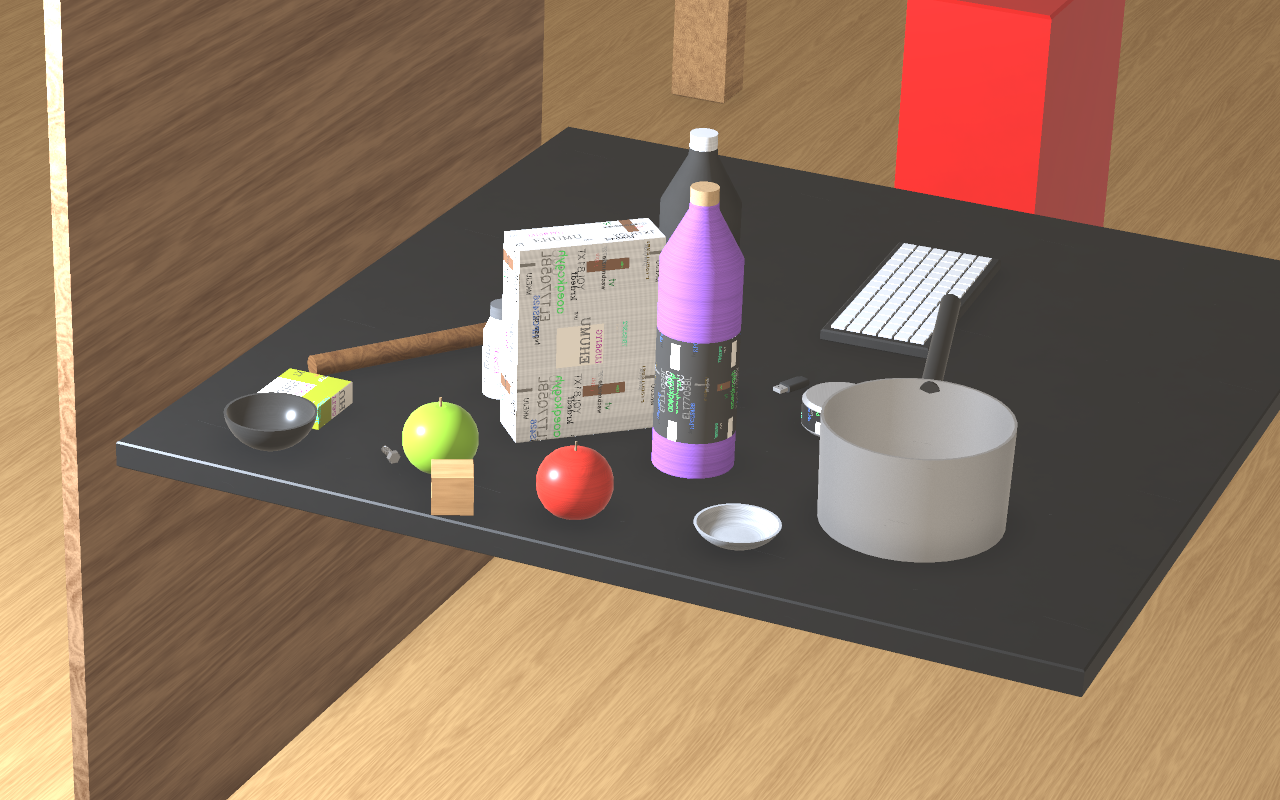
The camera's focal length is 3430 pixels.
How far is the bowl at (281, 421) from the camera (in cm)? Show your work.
Real size ≈ 9.3 cm
Edges: (226, 421), (314, 421)
Size in pixels = 314 - 226 = 88 px
Distance from the camera = focal length * real size / size in pixels = 3430 * 9.3 / 88 = 362.5 cm
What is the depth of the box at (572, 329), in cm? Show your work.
Real size ≈ 16.4 cm
Edges: (502, 328), (655, 331)
Size in pixels = sqrt((655 - 502)^2 + (331 - 328)^2) = 153 px
Distance from the camera = focal length * real size / size in pixels = 3430 * 16.4 / 153 = 367.7 cm
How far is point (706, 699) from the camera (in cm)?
440.7
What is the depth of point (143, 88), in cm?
362.9
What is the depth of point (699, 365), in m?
3.550
